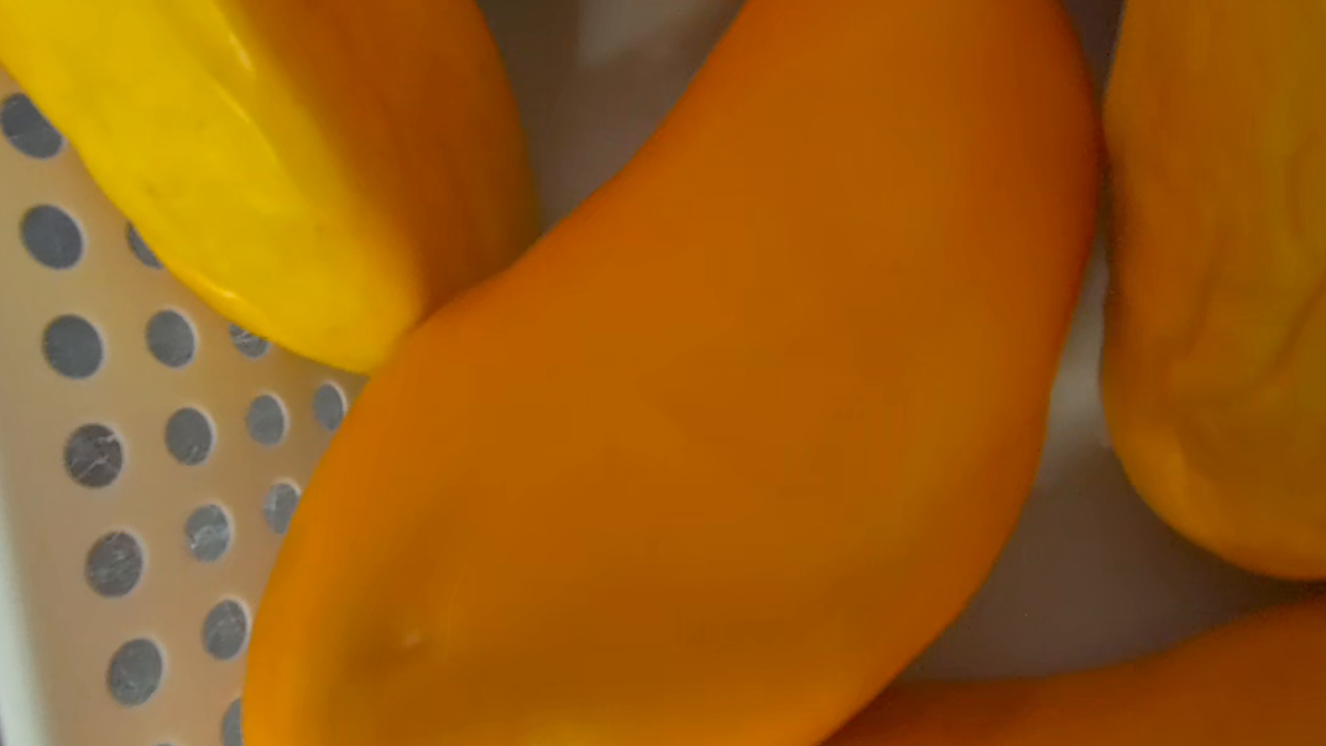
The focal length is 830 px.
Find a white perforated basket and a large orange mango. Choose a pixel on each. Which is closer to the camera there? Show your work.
White perforated basket: at (135, 434), depth ~ 12.1 cm
Large orange mango: at (671, 485), depth ~ 9.5 cm
Comparison: 9.5 < 12.1
Closer: large orange mango
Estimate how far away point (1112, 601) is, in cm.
13.2
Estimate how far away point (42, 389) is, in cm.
11.2
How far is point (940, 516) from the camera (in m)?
0.097
